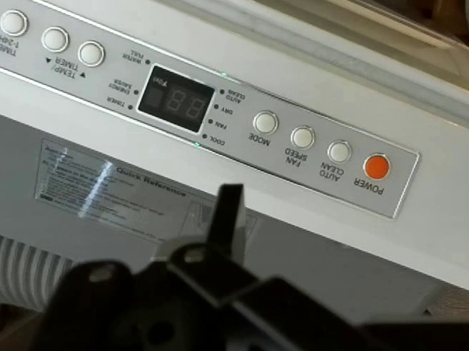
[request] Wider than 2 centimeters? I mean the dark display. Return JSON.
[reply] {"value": true}
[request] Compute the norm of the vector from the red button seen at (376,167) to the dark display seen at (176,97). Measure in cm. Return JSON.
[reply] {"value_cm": 13.7}
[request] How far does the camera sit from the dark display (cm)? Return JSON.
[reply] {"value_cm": 33.1}
